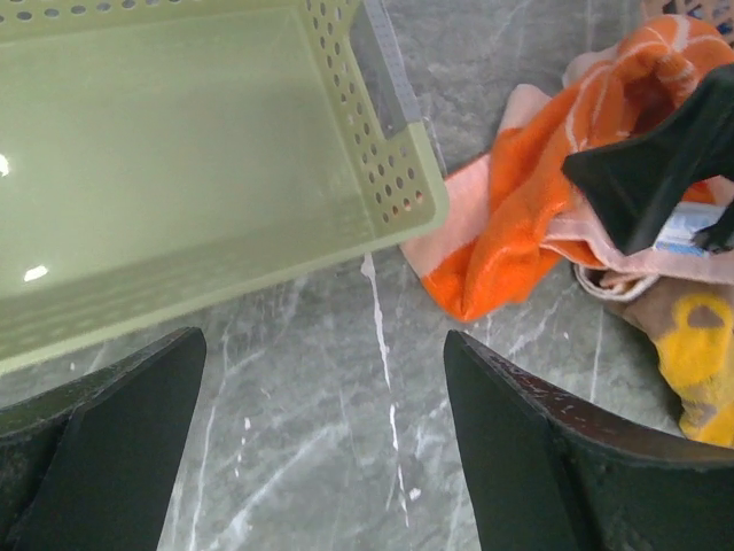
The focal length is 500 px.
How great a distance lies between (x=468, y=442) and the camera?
12.2 centimetres

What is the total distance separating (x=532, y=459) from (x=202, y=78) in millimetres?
334

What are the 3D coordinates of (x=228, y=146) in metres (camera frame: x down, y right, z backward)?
(-0.089, -0.095, -0.336)

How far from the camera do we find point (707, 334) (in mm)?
351

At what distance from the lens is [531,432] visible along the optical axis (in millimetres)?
82

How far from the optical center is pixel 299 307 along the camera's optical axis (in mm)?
337

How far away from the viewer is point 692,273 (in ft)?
1.118

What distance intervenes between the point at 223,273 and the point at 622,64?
29.7 centimetres

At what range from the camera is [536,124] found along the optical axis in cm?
37.1

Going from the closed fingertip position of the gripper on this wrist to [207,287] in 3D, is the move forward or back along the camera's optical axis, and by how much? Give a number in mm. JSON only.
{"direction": "forward", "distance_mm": 168}

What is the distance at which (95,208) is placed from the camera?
300 mm

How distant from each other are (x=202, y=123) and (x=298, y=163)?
7.1 cm

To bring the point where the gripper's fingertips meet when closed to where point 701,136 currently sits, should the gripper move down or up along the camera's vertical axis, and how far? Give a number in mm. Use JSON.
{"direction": "up", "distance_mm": 79}

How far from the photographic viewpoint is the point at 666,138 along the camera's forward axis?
0.239 metres

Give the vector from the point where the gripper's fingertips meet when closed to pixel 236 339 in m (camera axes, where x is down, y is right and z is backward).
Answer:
(0.023, -0.072, -0.170)

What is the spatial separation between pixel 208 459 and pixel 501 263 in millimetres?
228

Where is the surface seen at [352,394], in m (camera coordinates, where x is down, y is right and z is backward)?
(0.082, -0.010, -0.341)

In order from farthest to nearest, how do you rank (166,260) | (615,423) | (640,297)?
(640,297) → (166,260) → (615,423)

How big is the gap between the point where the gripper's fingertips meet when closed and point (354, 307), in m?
0.202

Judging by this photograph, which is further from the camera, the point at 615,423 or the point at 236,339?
the point at 236,339

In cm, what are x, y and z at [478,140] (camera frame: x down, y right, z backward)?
(-11.0, 9.0, -40.8)

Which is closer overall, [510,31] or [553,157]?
[553,157]

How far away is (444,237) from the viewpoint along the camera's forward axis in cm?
36.6

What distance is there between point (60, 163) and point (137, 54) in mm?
90

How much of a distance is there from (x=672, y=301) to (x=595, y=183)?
133 millimetres

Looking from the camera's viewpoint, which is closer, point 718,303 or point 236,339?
point 236,339

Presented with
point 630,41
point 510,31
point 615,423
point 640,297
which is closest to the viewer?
point 615,423
